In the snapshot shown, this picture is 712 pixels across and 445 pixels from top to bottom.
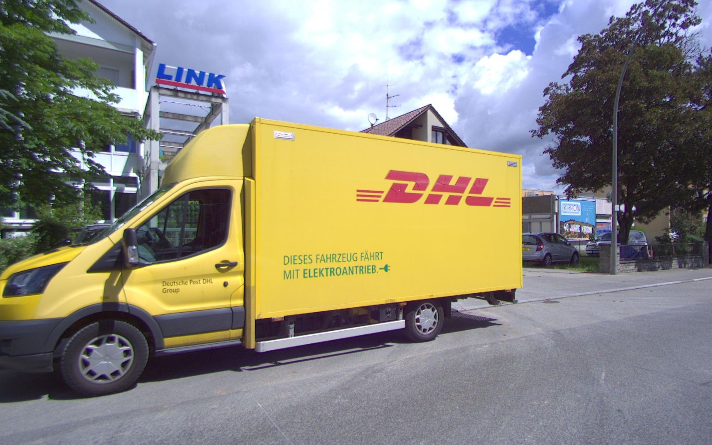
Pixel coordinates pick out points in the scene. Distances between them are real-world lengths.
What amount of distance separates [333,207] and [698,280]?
13.6 m

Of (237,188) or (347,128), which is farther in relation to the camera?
(347,128)

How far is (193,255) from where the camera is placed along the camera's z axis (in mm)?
4137

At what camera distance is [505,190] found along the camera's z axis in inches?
259

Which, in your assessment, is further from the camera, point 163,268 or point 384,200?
point 384,200

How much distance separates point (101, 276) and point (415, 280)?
3.70m

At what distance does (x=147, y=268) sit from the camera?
390cm

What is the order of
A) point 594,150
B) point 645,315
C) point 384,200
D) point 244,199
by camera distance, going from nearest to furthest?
1. point 244,199
2. point 384,200
3. point 645,315
4. point 594,150

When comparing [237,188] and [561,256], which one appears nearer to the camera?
[237,188]

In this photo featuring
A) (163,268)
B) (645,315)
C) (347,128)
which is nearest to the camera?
(163,268)

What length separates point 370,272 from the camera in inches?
203

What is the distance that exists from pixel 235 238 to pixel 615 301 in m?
8.55

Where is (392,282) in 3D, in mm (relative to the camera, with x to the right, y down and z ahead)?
(487, 775, 5347)

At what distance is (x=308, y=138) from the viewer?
4705 mm

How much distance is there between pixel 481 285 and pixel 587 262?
14.3 metres

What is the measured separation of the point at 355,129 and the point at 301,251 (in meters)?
1.64

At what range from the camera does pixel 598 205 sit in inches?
1372

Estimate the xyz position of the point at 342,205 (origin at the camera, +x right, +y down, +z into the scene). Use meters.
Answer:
(-0.17, -0.20, 4.98)

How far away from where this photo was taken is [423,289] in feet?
18.5

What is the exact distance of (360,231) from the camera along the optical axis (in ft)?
16.8

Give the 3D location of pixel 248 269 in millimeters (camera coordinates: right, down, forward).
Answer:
(-1177, 492, 4338)

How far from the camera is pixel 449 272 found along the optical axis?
19.4 ft

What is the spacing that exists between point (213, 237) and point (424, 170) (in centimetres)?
300
